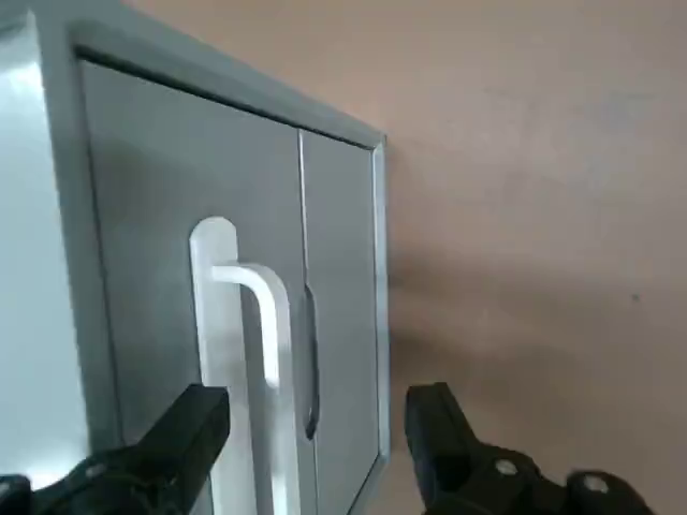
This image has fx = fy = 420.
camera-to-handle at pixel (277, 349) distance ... 0.172 m
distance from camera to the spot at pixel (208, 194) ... 0.179 m
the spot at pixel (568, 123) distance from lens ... 0.345 m
